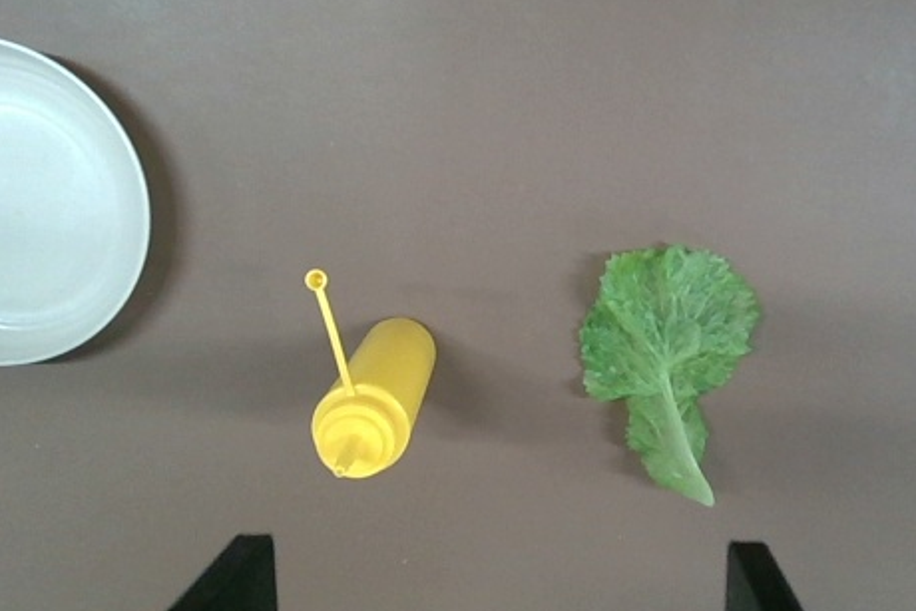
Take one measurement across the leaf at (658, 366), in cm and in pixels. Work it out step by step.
True size ≈ 14.0 cm
Edges: (637, 453), (689, 249)
Size in pixels = √((689 − 637)² + (453 − 249)²) = 211 px
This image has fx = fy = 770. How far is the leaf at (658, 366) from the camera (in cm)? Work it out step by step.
Depth = focal length × true size ÷ size in pixels = 770 × 14.0 ÷ 211 = 51.1 cm
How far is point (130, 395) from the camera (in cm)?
51.0
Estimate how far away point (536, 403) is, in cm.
52.6
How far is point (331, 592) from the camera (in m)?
0.55
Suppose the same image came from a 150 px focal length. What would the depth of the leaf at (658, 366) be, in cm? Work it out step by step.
Depth = focal length × true size ÷ size in pixels = 150 × 14.0 ÷ 211 = 10.0 cm
